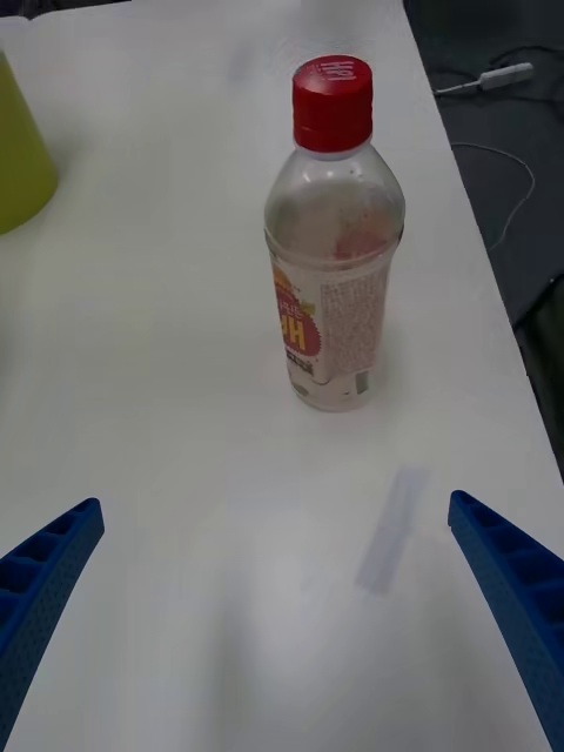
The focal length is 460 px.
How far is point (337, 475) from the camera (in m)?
0.31
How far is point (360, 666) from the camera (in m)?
0.25
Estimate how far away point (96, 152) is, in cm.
53.3
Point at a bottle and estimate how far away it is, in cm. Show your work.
Pixel: (333, 246)
Endpoints: (265, 217), (398, 246)
Size in pixels = √((398 − 265)² + (246 − 217)²) = 136 px
Actual size ≈ 6.4 cm
Depth = focal length × actual size ÷ size in pixels = 460 × 6.4 ÷ 136 = 21.6 cm
